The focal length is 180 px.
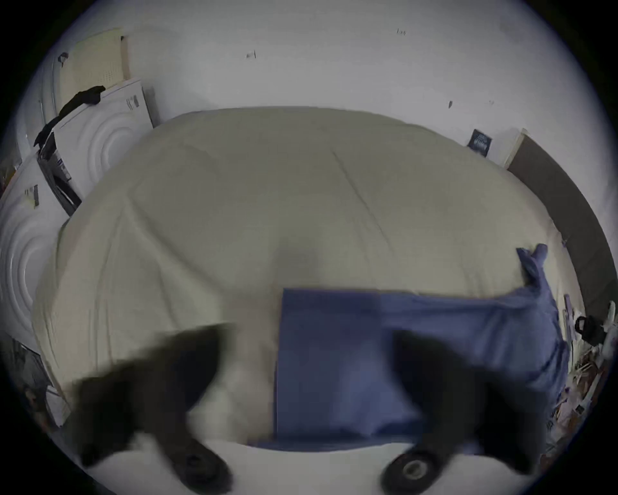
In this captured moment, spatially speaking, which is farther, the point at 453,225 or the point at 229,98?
the point at 229,98

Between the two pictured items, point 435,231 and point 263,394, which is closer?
point 263,394

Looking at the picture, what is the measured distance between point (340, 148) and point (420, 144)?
1.039 feet

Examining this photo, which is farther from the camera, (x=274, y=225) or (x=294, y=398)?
(x=274, y=225)

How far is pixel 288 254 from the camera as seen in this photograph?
18.8 cm

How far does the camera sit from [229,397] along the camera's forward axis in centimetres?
10.7

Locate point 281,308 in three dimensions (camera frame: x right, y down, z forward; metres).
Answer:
(-0.025, 0.054, 0.156)

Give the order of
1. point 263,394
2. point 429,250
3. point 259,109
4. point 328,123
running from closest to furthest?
1. point 263,394
2. point 429,250
3. point 328,123
4. point 259,109

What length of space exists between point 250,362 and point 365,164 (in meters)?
0.34

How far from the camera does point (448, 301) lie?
0.16 meters

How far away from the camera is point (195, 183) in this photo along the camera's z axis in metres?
0.26

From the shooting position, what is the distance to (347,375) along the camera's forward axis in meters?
0.12

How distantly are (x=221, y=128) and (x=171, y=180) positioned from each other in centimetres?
27.5

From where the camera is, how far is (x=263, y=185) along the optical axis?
0.829 feet

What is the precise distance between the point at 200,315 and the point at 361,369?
0.501 ft

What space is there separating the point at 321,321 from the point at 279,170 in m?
0.24

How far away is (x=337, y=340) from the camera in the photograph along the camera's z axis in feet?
0.47

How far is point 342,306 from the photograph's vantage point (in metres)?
0.16

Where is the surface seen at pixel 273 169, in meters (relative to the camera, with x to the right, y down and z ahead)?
(-0.059, -0.128, 0.278)

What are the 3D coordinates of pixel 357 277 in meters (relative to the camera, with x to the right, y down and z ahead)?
(0.047, 0.029, 0.176)

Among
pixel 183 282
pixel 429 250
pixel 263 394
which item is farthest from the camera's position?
pixel 429 250

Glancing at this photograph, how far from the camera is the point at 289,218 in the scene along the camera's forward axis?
0.710 feet

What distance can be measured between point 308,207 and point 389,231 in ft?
0.35
